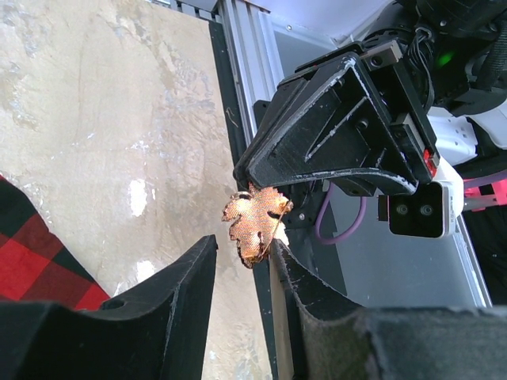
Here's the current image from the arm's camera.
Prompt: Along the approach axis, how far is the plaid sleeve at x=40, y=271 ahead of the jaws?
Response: About 4.4 cm.

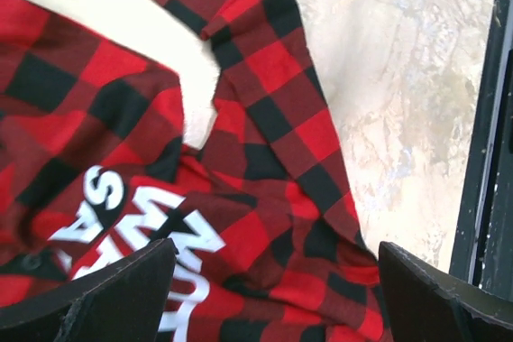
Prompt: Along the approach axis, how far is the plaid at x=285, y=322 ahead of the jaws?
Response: About 2.6 cm.

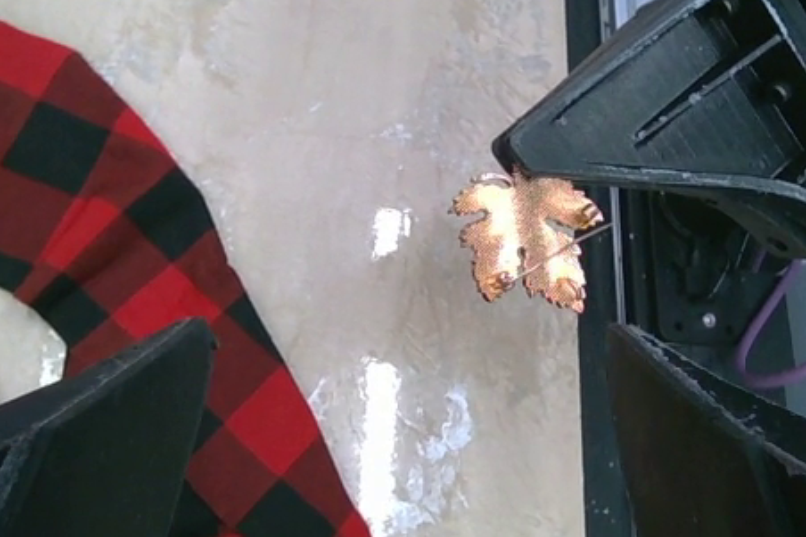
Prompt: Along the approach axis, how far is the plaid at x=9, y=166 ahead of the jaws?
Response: About 17.0 cm.

